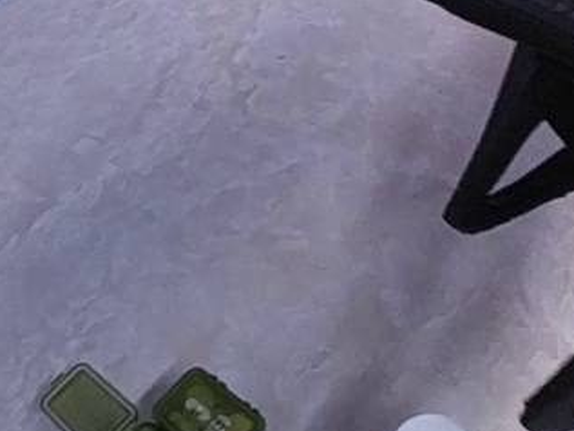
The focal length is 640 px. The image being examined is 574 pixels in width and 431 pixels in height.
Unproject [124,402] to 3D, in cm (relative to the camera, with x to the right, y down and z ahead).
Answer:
(-6.6, 7.7, 24.9)

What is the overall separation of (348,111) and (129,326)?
0.18 meters

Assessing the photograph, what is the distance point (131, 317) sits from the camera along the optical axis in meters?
0.29

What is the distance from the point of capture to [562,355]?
27.2 centimetres

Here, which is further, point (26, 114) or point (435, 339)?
point (26, 114)

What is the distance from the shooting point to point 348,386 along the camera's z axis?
270 millimetres

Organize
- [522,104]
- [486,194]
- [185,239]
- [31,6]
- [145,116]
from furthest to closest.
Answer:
[31,6] > [145,116] > [185,239] > [486,194] > [522,104]

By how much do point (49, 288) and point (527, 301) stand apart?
236mm

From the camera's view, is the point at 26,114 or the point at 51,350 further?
the point at 26,114

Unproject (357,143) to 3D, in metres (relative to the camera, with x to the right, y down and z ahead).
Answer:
(0.040, -0.040, 0.355)

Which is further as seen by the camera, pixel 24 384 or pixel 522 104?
pixel 24 384

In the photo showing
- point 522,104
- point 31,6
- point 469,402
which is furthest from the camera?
point 31,6

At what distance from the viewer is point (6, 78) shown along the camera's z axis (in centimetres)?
41.5

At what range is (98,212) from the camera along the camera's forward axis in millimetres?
336

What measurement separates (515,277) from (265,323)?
0.12 m

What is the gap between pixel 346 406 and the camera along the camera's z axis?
26.4 centimetres

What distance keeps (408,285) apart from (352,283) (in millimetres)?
27

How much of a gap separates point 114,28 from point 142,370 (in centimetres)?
26.9

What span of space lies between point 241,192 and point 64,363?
12.7 centimetres

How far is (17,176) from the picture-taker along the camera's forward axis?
0.36 meters

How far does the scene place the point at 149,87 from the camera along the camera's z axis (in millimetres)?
396

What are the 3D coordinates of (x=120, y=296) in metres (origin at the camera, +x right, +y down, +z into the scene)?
(-0.081, 0.039, 0.303)

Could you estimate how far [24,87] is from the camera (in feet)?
1.33
